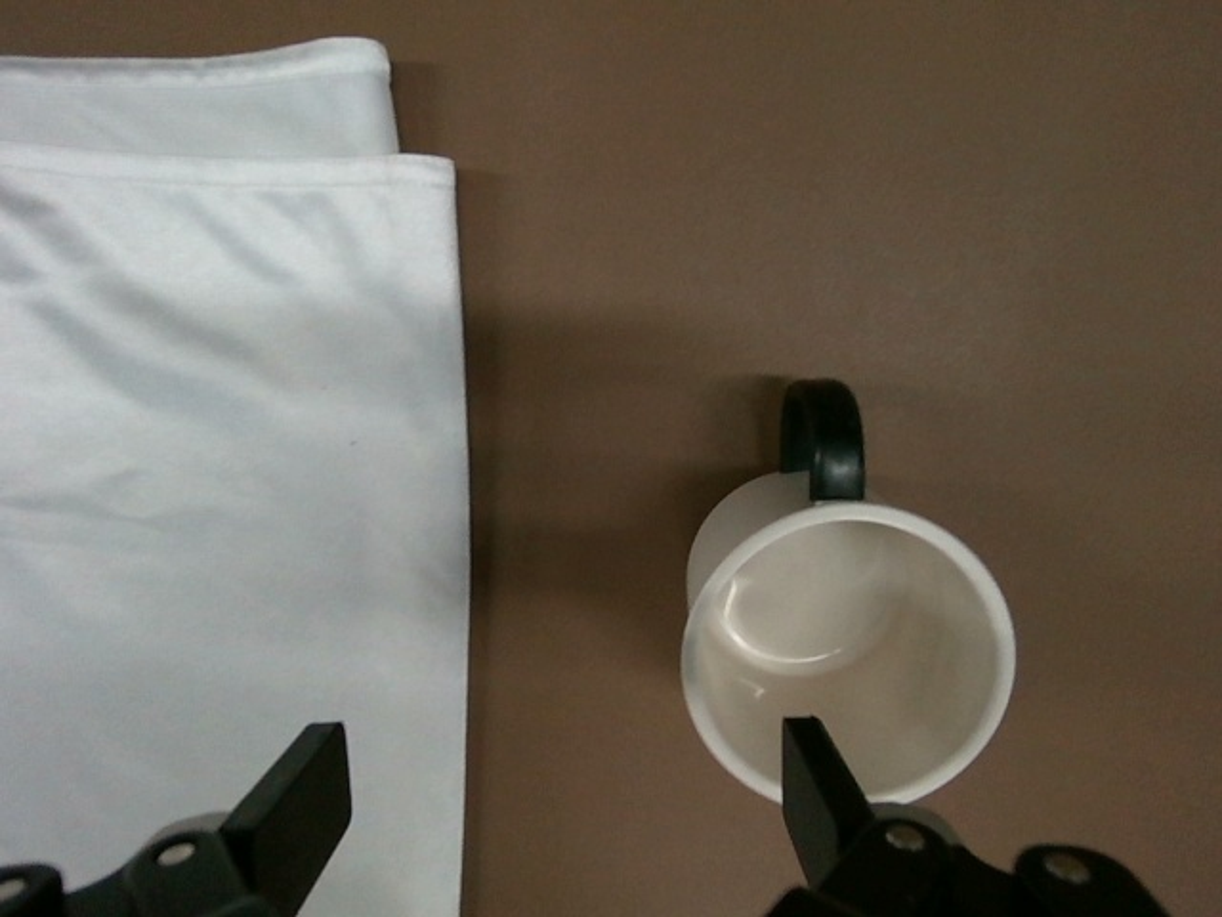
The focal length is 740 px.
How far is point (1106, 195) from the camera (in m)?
0.263
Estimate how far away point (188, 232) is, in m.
0.284
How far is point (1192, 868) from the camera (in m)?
0.299
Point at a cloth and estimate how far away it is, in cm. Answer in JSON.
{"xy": [235, 539], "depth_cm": 30.5}
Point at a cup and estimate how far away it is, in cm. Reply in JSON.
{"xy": [837, 610], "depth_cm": 29.3}
